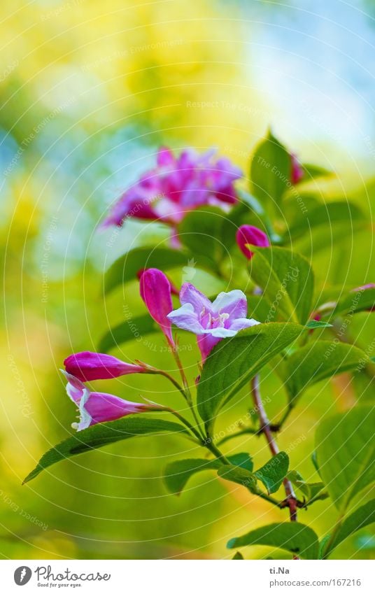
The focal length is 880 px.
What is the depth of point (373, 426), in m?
0.337
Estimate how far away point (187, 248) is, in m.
0.477
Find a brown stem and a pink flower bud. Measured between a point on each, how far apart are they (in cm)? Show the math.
Brown stem: at (272, 446), depth ≈ 37.1 cm
Pink flower bud: at (98, 366), depth ≈ 34.4 cm
Gap across the image ≈ 7.9 cm
Depth gap = 37.1 - 34.4 = 2.7 cm
Straight-line distance = √(gap across the image² + depth gap²) = √(7.9² + 2.7²) = 8.3 cm
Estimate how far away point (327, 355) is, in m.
0.364
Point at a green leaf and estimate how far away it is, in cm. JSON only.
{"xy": [103, 439], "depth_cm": 33.5}
